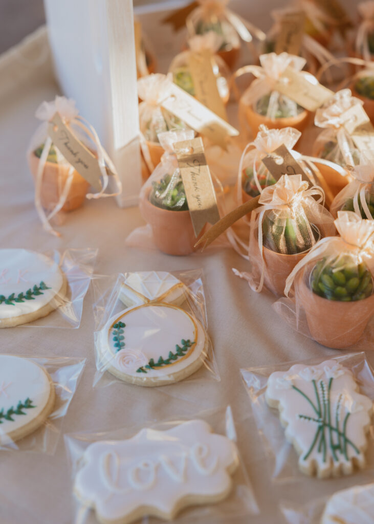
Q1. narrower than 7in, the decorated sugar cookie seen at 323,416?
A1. yep

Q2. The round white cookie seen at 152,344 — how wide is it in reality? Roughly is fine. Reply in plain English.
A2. I'd put it at 3in.

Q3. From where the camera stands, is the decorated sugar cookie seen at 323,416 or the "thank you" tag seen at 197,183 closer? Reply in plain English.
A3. The decorated sugar cookie is nearer.

